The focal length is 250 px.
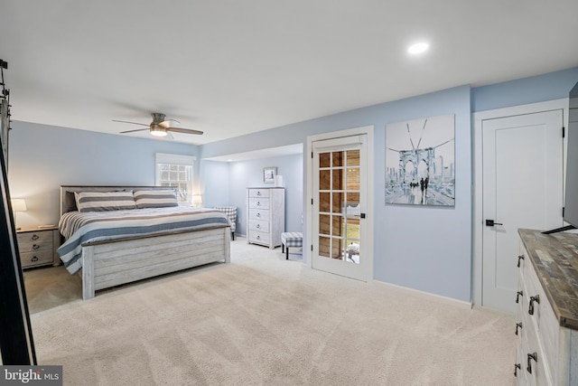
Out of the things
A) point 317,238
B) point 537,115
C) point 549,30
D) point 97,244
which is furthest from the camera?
point 317,238

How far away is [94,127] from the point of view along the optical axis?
452 centimetres

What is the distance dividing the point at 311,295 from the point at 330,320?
0.59 meters

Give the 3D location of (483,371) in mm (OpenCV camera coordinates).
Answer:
(1351, 1242, 1750)

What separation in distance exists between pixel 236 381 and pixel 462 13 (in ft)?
9.11

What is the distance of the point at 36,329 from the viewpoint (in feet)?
7.37

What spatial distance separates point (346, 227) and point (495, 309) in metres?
1.82

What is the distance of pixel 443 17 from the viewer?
1.64m

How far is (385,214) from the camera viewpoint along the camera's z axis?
3242 millimetres

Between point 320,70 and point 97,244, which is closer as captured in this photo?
point 320,70

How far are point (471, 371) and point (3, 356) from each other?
2.74 metres

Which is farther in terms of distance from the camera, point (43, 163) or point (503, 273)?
point (43, 163)

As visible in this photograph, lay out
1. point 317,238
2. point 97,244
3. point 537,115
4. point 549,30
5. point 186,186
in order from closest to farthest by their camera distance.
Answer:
1. point 549,30
2. point 537,115
3. point 97,244
4. point 317,238
5. point 186,186

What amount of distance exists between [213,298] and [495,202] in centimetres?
323

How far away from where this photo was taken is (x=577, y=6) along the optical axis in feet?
5.01

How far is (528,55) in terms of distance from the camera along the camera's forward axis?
209cm

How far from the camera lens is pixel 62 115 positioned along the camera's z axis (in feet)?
12.5

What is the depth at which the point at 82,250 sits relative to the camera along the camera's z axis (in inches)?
114

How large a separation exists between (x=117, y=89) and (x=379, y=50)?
2.79 meters

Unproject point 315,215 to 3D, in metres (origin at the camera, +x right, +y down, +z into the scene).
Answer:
(0.42, 0.36, 3.97)

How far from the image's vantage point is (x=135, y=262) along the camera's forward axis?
3307 mm

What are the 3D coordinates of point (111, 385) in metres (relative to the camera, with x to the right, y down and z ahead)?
(-1.13, 1.23, 1.61)
